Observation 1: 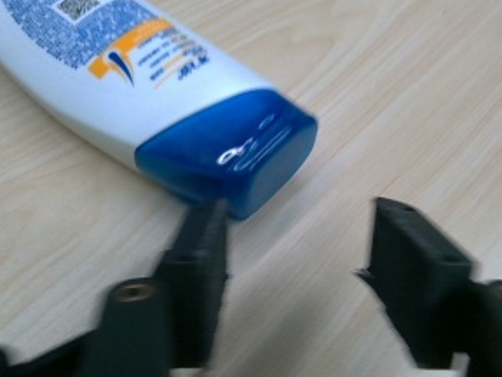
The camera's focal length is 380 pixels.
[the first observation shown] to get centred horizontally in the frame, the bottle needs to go right.
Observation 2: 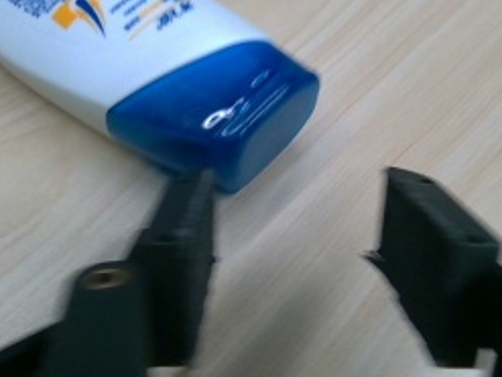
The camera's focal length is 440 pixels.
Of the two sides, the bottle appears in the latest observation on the left.
